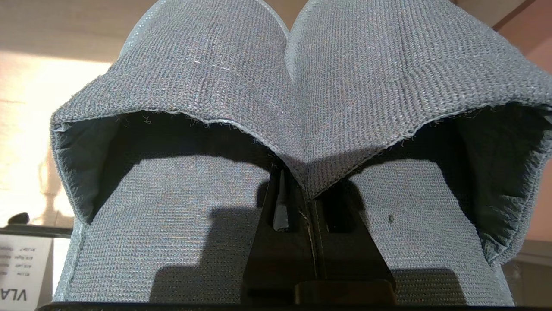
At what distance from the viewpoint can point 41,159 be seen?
0.609 meters

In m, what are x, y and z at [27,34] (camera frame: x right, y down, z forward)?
(-0.596, -0.287, 0.657)

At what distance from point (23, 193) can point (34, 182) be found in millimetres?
30

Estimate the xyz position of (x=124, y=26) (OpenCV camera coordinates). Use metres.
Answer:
(-0.370, -0.310, 0.666)

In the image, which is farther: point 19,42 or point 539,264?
point 19,42

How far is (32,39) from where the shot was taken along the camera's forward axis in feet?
2.150

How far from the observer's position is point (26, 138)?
615 millimetres

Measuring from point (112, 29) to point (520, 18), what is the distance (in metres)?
0.882

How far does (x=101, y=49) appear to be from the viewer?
65.7 centimetres

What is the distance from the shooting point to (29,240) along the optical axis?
35.0 cm

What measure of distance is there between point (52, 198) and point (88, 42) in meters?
0.370

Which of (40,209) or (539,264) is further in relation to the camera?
(40,209)

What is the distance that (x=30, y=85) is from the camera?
0.637m

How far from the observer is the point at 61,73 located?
64.4cm

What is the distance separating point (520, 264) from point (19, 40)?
1.150 m

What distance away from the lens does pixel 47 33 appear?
0.659 meters
